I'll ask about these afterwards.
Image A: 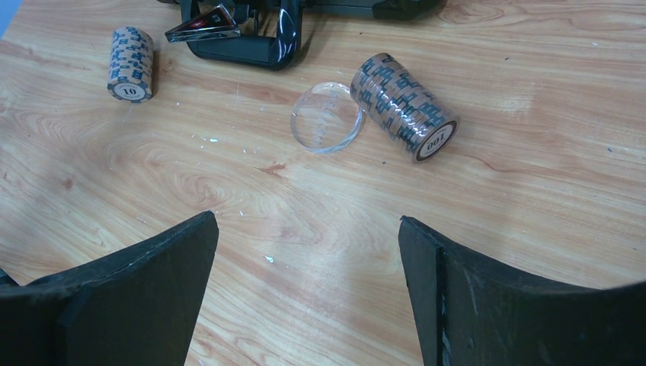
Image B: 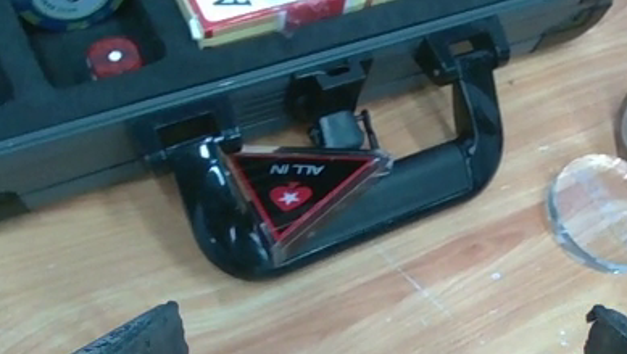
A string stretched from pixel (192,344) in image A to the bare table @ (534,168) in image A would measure 27.1 cm.
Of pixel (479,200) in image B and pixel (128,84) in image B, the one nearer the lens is pixel (128,84) in image B.
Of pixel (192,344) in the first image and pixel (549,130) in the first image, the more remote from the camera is pixel (192,344) in the first image.
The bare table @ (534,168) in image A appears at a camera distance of 19.8 cm.
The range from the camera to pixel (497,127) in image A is 21.2 cm.
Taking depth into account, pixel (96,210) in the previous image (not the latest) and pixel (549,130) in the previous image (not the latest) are 39.9 cm apart.
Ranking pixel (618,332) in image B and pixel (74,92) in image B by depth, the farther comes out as pixel (74,92) in image B.
